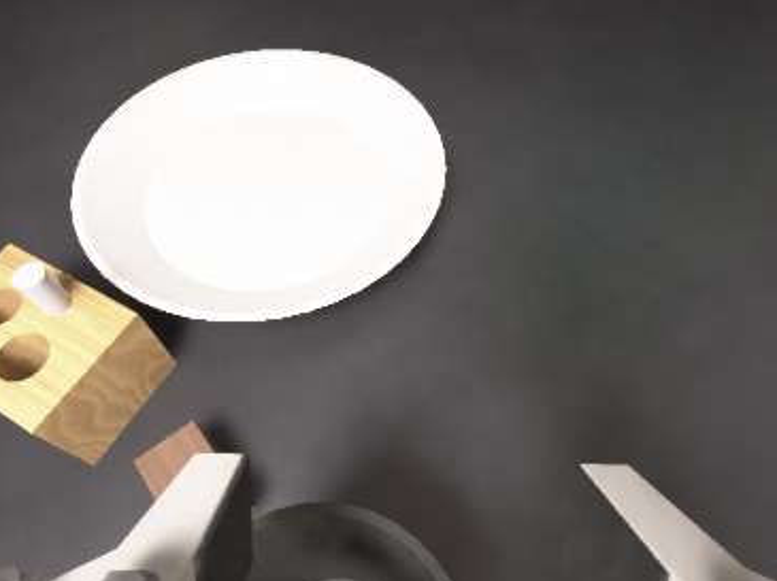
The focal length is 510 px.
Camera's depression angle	57°
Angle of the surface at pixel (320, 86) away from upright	51°
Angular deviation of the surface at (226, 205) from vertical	90°
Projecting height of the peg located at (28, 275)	0.022 m
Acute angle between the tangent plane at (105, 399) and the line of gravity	0°
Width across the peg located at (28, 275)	0.013 m
